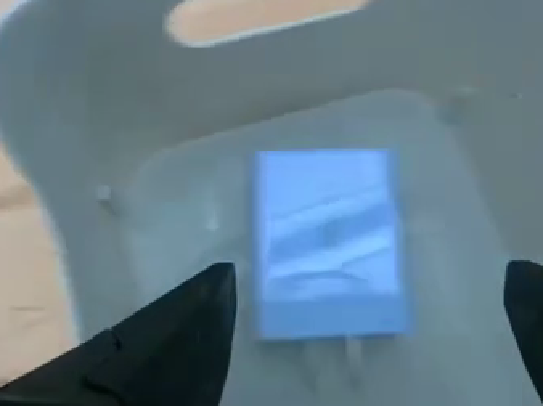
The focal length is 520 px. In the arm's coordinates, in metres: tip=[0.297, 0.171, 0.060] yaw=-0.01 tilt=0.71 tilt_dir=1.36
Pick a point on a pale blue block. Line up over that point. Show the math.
Pale blue block: pixel (330, 244)
Spot straight below the gripper: (334, 303)
Error right in the picture ≈ -0.001 m
Error up in the picture ≈ 0.017 m
Picture right, in the arm's axes = (cos(yaw), sin(yaw)) = (cos(-0.01), sin(-0.01)) = (1.000, -0.010)
Picture up, in the arm's axes = (-sin(yaw), cos(yaw)) = (0.010, 1.000)
Move = error right × picture right + error up × picture up = -0.001 × (1.000, -0.010) + 0.017 × (0.010, 1.000) = (-0.001, 0.017) m
Goal = tip + move = (0.297, 0.171) + (-0.001, 0.017) = (0.296, 0.188) m
Length of the move = √((-0.001)² + 0.017²) = 0.017 m
Lined up already (within 0.02 m)? 0.017 < 0.02, so yes
